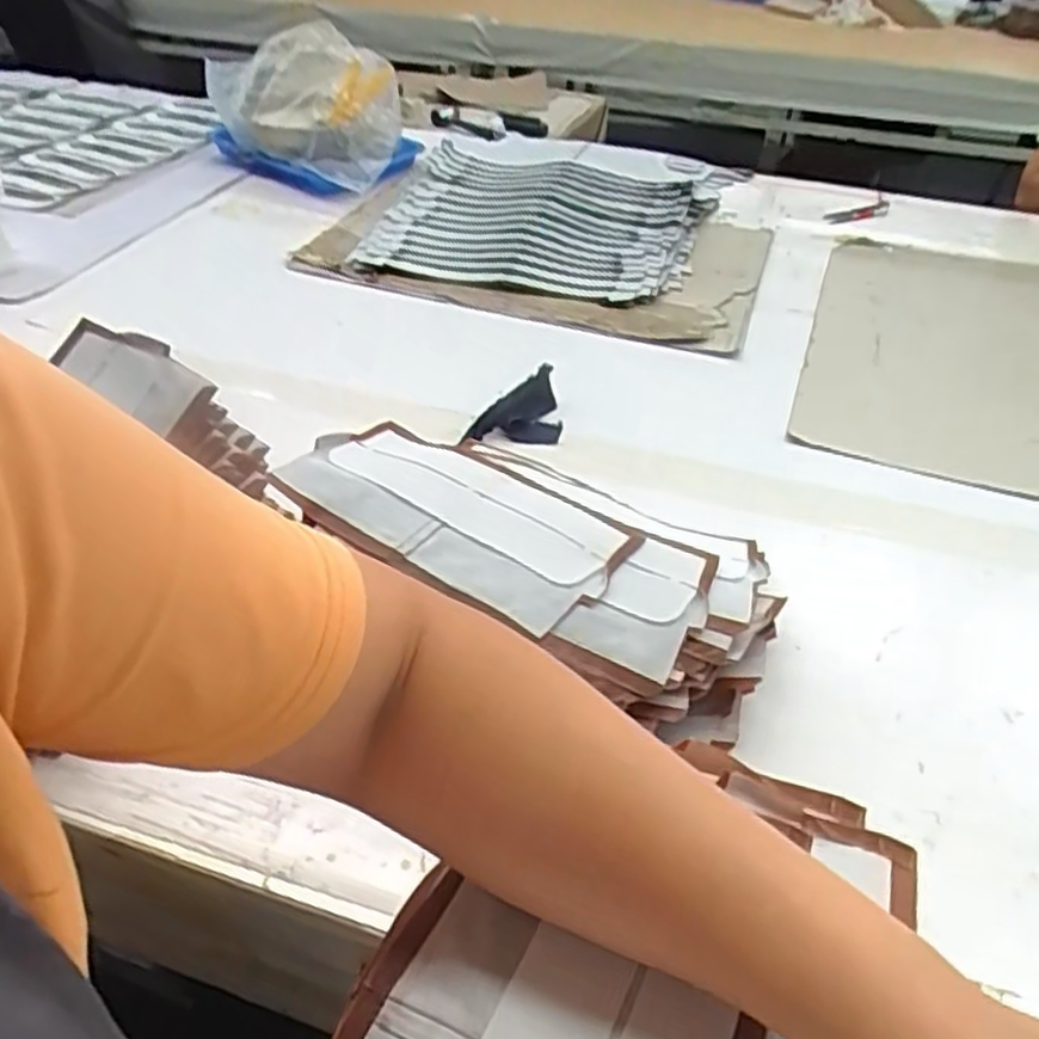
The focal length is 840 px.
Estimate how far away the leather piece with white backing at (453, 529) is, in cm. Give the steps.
Edges: (326, 442), (600, 596)
Physical size ≈ 21.2 cm
Size in the image = sqrt((600 - 326)^2 + (596 - 442)^2) = 314 px
Distance = focal length * physical size / size in the image = 840 * 21.2 / 314 = 56.7 cm
